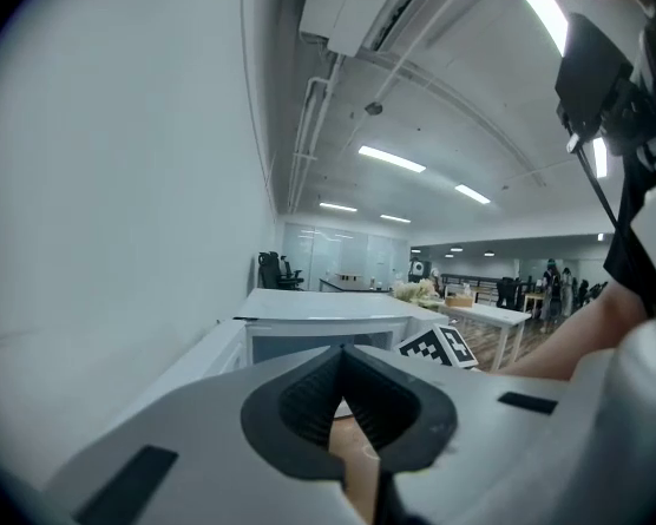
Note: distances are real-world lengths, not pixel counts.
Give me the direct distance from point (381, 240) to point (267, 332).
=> about 582 centimeters
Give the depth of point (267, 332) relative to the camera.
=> about 28 centimeters
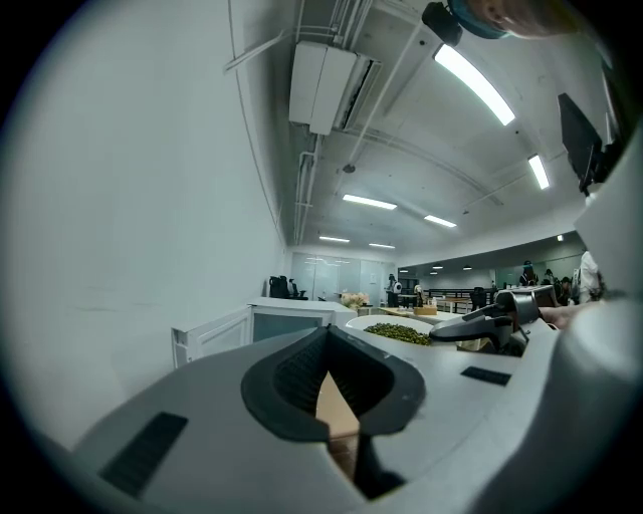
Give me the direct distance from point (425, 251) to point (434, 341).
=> about 622 centimeters
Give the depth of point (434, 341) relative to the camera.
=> about 16 centimeters
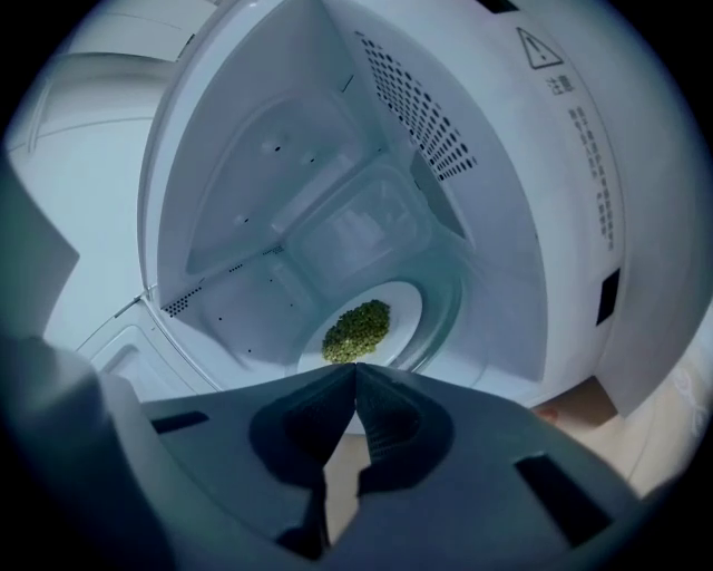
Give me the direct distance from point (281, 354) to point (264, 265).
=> about 17 centimeters
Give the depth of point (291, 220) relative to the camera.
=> about 29 centimeters
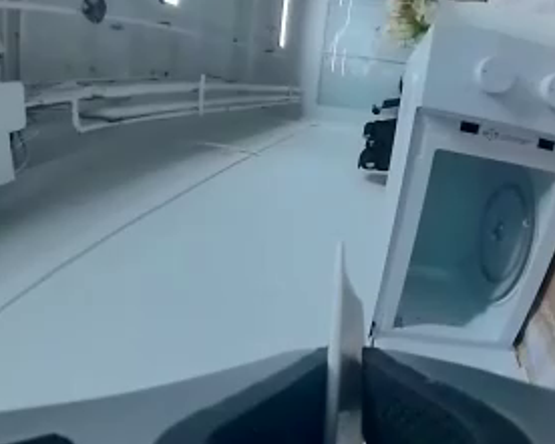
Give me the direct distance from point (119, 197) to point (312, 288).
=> about 129 centimeters
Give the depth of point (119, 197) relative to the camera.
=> about 174 centimeters
